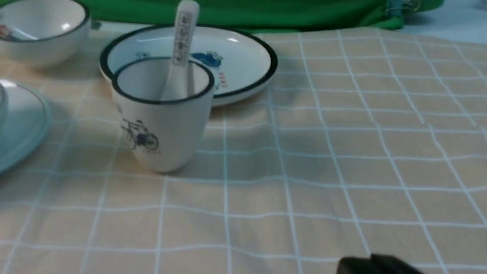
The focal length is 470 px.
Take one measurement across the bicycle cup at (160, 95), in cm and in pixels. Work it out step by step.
Actual size ≈ 9.1 cm
Opposite edges: (146, 167), (169, 57)
Apparent size = √((169 − 146)² + (167 − 57)²) = 112 px
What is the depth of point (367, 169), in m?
0.393
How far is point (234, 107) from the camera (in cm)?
46.5
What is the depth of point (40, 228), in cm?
32.7
